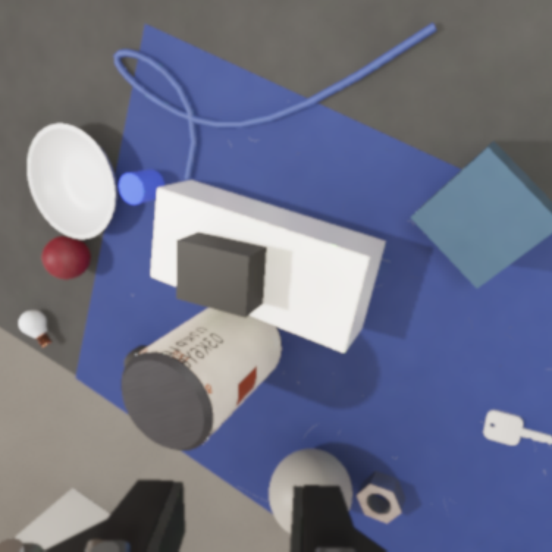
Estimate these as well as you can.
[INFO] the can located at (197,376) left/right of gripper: left
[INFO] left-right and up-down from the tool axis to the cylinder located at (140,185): left by 119 mm, then up by 35 mm
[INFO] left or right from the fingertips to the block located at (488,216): right
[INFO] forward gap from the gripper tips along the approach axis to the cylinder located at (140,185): 303 mm
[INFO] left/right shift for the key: right by 155 mm
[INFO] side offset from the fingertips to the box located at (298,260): right by 6 mm
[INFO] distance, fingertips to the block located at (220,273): 235 mm
